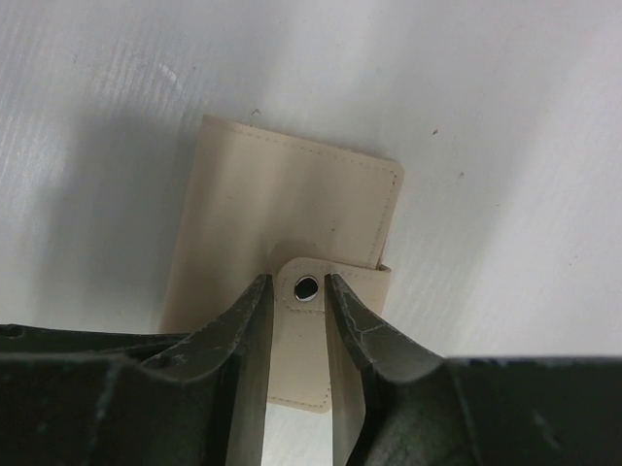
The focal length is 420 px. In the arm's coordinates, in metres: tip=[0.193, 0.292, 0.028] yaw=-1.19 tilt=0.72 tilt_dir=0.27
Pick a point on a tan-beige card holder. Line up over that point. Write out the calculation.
Tan-beige card holder: at (291, 201)
Spot straight below the gripper: (297, 280)
Error right in the picture ≈ -0.003 m
Error up in the picture ≈ 0.028 m
Picture right, in the arm's axes = (cos(yaw), sin(yaw)) = (cos(-1.19), sin(-1.19)) = (0.372, -0.928)
Picture up, in the arm's axes = (-sin(yaw), cos(yaw)) = (0.928, 0.372)
Move = error right × picture right + error up × picture up = -0.003 × (0.372, -0.928) + 0.028 × (0.928, 0.372) = (0.025, 0.013) m
New position = tip + move = (0.193, 0.292) + (0.025, 0.013) = (0.218, 0.305) m
Distance to move = √(0.025² + 0.013²) = 0.028 m
Lined up to begin with (within 0.02 m)? 0.028 ≥ 0.02, so no
